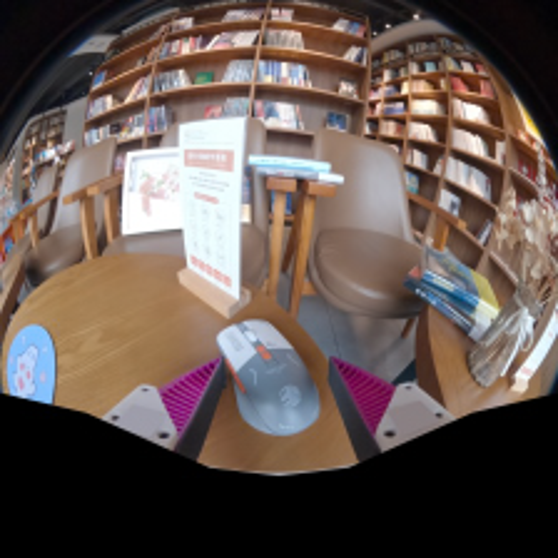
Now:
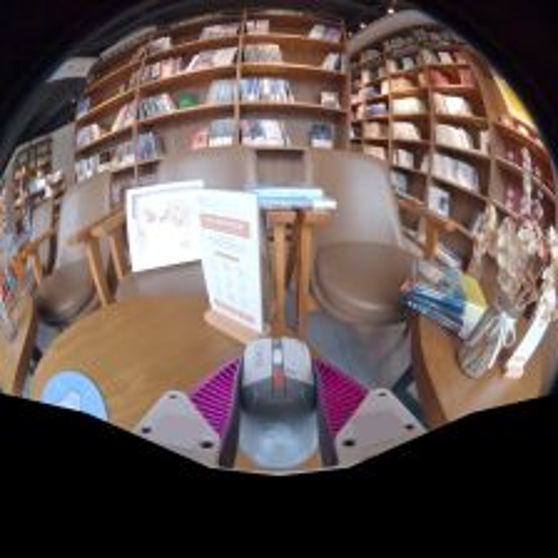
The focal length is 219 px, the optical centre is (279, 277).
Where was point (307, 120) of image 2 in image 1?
[323, 108]
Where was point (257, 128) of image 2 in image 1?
[272, 110]
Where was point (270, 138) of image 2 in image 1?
[283, 120]
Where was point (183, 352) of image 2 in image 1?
[146, 313]
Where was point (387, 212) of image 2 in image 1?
[396, 203]
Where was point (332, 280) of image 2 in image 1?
[332, 261]
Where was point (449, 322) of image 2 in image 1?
[460, 318]
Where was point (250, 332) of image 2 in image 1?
[226, 298]
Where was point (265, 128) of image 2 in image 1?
[279, 110]
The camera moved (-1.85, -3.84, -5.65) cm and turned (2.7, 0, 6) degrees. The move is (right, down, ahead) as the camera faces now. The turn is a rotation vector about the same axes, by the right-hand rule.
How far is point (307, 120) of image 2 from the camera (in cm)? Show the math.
Match in image 1: (323, 108)
Lens distortion: too large to triangulate
Estimated depth ≈ 153.8 cm
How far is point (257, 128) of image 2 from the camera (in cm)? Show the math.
Match in image 1: (272, 110)
Lens distortion: too large to triangulate
Estimated depth ≈ 134.8 cm
